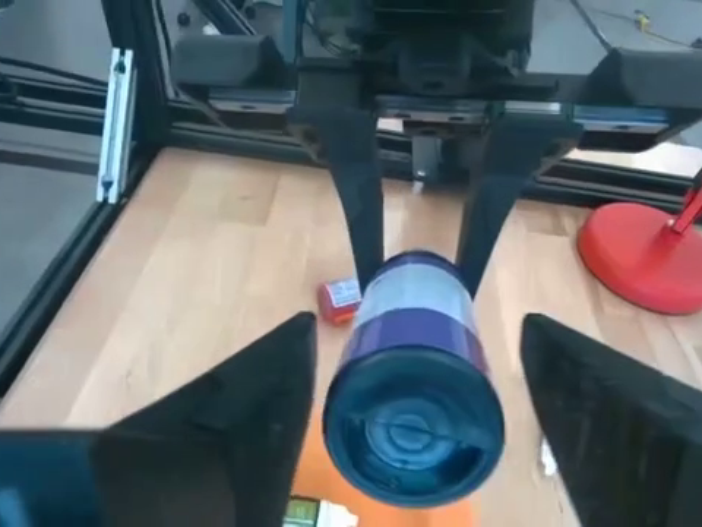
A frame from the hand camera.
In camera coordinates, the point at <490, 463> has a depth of 8.9 cm.
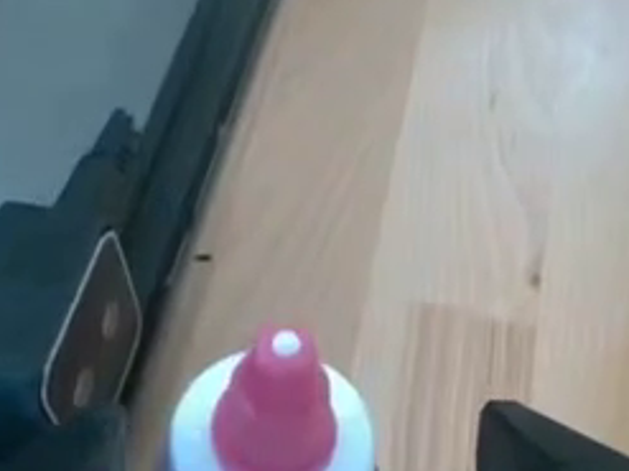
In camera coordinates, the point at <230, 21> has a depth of 28.6 cm.
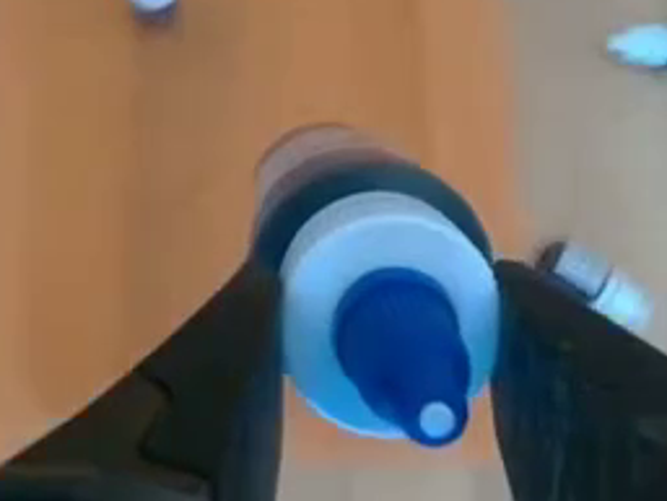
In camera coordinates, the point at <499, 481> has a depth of 35.0 cm.
